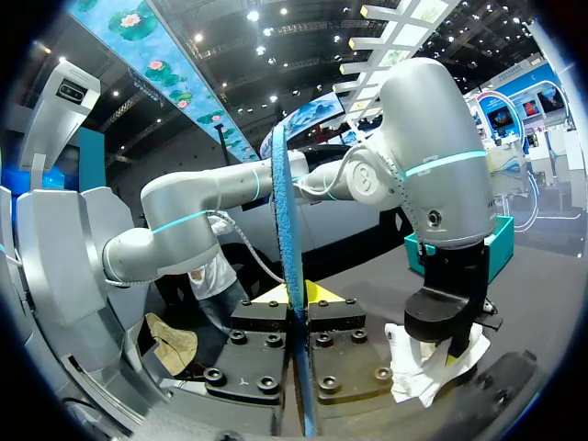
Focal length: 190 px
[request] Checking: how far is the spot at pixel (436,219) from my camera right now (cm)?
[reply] 14.1
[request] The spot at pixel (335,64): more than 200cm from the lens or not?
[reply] yep
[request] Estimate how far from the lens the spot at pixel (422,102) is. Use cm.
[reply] 12.3
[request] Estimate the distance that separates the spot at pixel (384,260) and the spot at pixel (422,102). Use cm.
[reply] 89.2
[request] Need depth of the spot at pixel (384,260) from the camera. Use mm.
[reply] 884
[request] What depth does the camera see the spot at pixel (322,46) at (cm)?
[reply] 424.4
